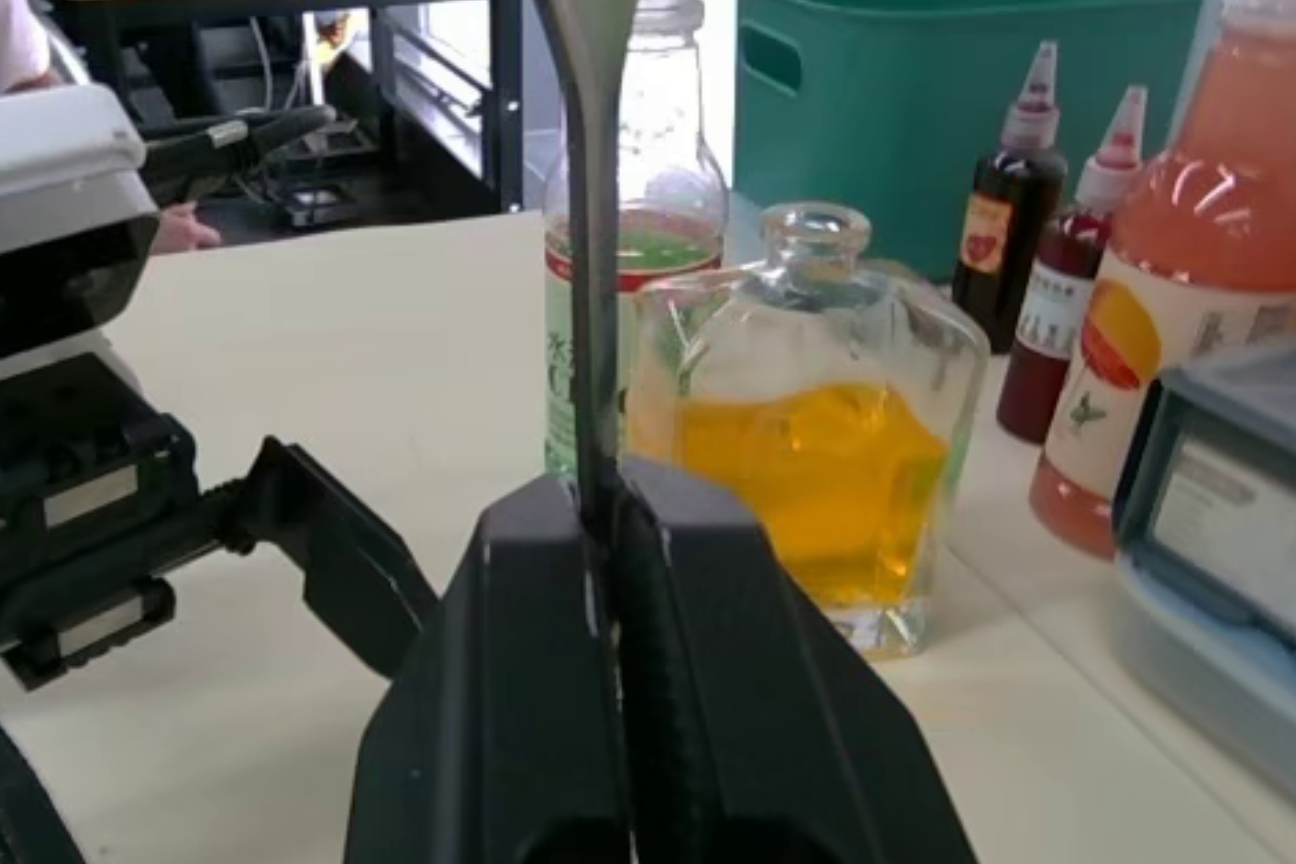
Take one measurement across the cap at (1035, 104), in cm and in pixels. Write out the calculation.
Physical span ≈ 4.5 cm
Opposite edges: (1026, 150), (1048, 42)
Apparent span = sqrt((1048 - 1026)^2 + (150 - 42)^2) = 110 px
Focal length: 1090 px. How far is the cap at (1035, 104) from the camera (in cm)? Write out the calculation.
Distance = focal length * physical span / apparent span = 1090 * 4.5 / 110 = 44.6 cm
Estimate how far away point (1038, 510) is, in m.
0.41
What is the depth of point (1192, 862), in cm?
27.9
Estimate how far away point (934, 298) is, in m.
0.31
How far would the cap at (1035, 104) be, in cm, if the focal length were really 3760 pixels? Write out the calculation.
Distance = focal length * physical span / apparent span = 3760 * 4.5 / 110 = 153.8 cm
